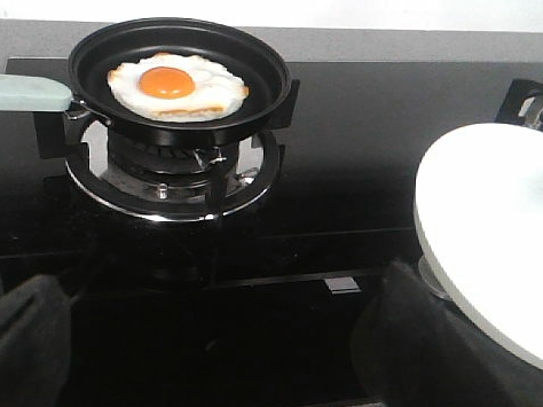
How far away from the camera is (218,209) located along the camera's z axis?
415 millimetres

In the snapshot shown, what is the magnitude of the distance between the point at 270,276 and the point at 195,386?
0.10m

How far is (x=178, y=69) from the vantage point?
1.408ft

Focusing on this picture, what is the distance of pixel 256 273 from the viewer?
386mm

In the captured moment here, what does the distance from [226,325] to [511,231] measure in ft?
0.60

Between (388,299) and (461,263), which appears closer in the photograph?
(388,299)

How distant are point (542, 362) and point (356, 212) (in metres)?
0.18

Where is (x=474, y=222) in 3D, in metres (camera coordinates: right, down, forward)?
(0.122, 0.012, 0.349)

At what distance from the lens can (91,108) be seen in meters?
0.37

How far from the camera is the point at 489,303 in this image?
31.3 centimetres

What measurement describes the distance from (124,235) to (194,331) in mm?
94

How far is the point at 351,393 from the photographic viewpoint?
0.33 meters

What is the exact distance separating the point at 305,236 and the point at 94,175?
0.544 feet

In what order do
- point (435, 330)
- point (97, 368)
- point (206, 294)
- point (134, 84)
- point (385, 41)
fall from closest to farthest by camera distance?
point (435, 330) < point (97, 368) < point (206, 294) < point (134, 84) < point (385, 41)

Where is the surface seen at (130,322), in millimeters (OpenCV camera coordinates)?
(-86, 73, 340)

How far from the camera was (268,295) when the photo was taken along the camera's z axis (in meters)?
0.37

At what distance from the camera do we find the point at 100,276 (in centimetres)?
36.3

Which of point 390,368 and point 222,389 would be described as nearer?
point 390,368

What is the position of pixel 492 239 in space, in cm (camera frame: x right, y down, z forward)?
(13.0, 2.1, 34.4)

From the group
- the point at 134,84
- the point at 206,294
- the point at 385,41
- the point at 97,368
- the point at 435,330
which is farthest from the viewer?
the point at 385,41

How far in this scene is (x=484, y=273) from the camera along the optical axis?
0.33m

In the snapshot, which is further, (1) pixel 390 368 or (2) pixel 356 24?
(2) pixel 356 24

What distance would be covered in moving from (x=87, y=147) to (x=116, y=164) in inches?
1.07
